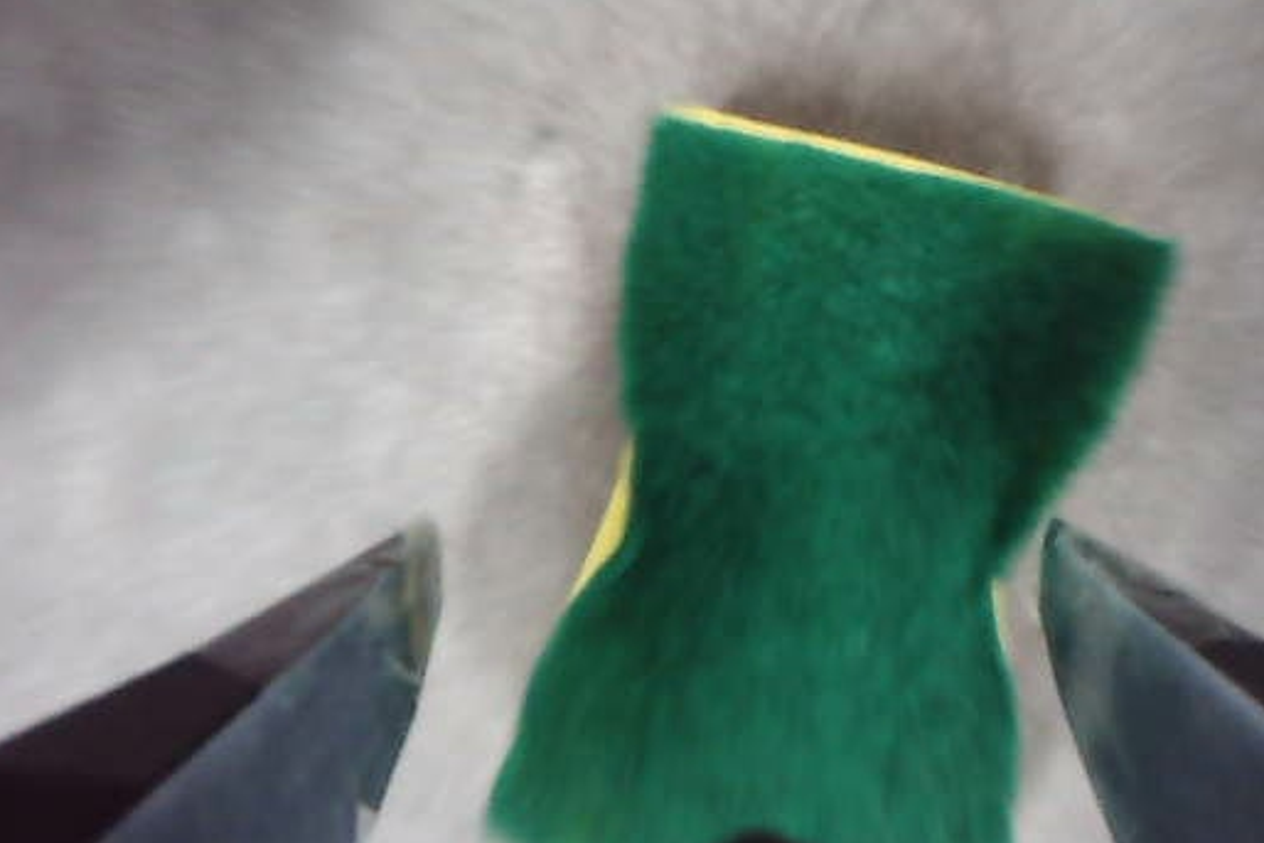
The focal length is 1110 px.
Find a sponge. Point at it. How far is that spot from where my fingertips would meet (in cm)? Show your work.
Where the fingertips would meet: at (741, 552), depth: about 13.4 cm
Sponge: at (879, 347), depth: about 13.7 cm
Ahead = object depth - fingertip depth = 13.7 - 13.4 = 0.3 cm
Right of the fingertips: about 1.7 cm
Down from the fingertips: about -2.5 cm
Distance = sqrt(ahead^2 + right^2 + down^2) = sqrt(0.3^2 + 1.7^2 + (-2.5)^2) = 3.0 cm
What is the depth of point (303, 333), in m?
0.174
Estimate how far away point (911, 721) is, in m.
0.141
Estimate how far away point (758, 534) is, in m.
0.142
